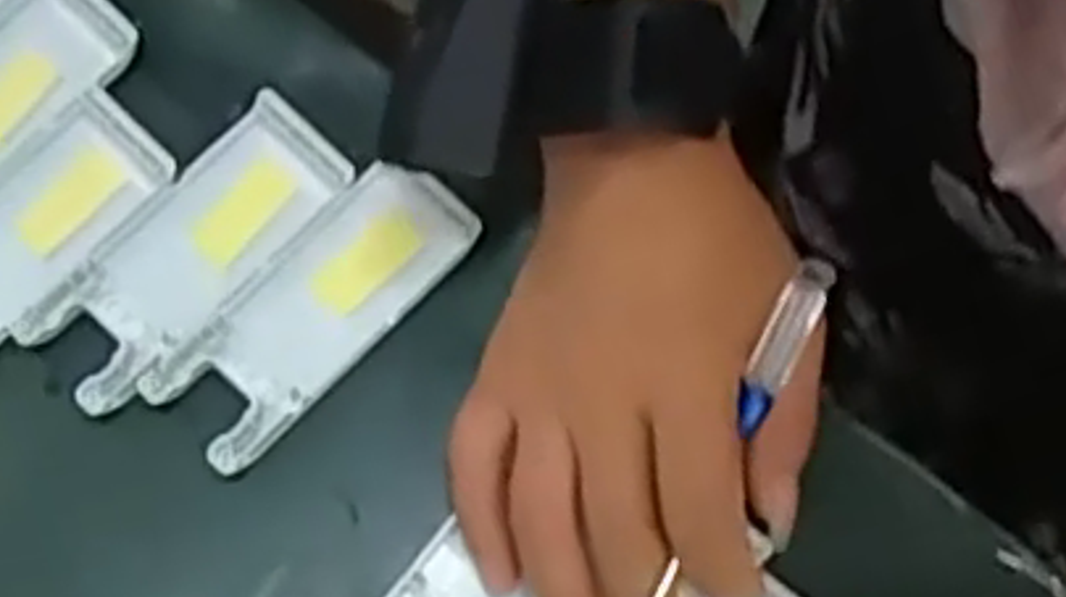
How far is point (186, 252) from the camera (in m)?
0.440
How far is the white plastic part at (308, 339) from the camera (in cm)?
43.8
